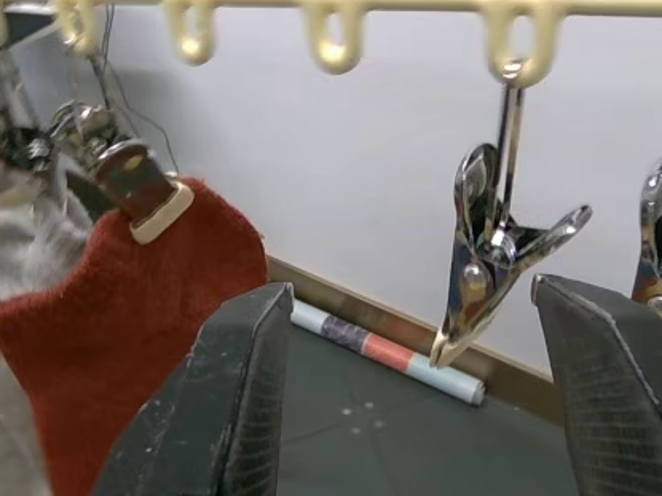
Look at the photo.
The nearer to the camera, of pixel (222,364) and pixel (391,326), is pixel (222,364).
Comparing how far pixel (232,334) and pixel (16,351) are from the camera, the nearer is pixel (232,334).
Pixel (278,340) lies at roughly 9 centimeters from the camera.
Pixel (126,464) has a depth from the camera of 6 centimeters.
